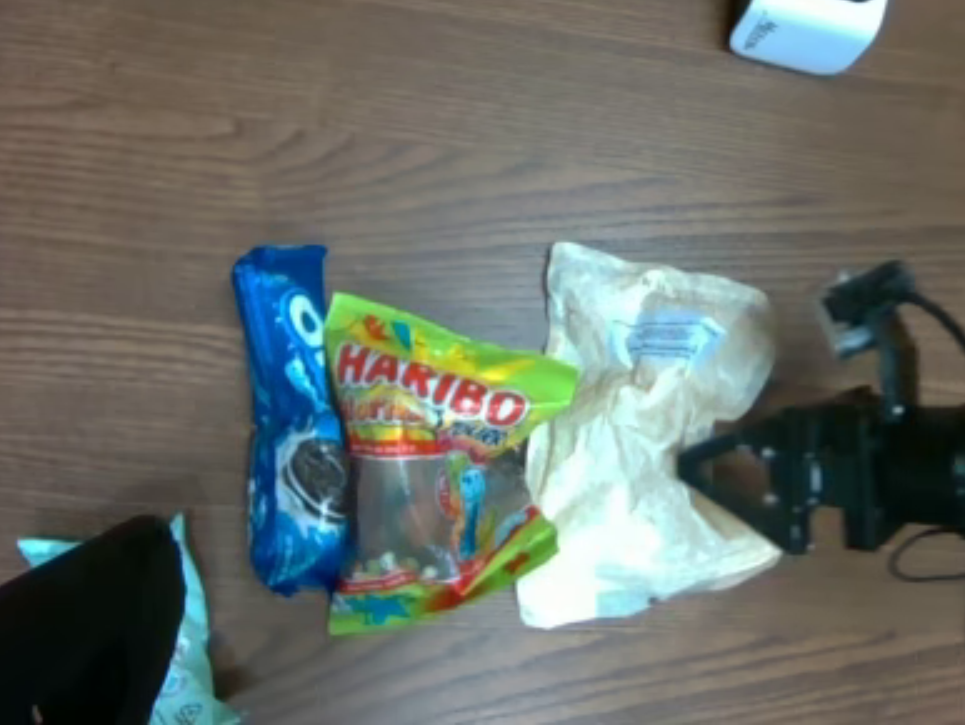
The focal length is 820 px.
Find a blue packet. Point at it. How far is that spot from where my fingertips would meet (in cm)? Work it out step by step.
Where the fingertips would meet: at (591, 566), depth: about 9.5 cm
Blue packet: at (298, 486), depth: about 42.3 cm
Forward = object depth - fingertip depth = 42.3 - 9.5 = 32.8 cm
Right of the fingertips: about -15.6 cm
Down from the fingertips: about 7.5 cm
Distance = sqrt(forward^2 + right^2 + down^2) = sqrt(32.8^2 + (-15.6)^2 + 7.5^2) = 37.1 cm
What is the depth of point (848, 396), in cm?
41.0
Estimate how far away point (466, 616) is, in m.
0.459
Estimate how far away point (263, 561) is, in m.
0.406
